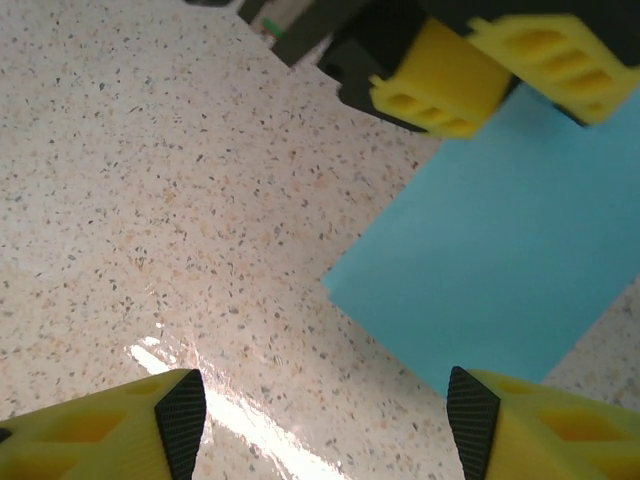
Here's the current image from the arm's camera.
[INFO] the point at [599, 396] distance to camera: 6 in
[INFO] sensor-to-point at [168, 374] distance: 3 in
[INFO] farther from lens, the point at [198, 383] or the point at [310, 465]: the point at [310, 465]
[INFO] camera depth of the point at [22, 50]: 9 in
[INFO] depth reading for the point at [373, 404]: 6 in
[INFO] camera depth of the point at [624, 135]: 6 in
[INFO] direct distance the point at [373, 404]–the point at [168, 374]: 4 in
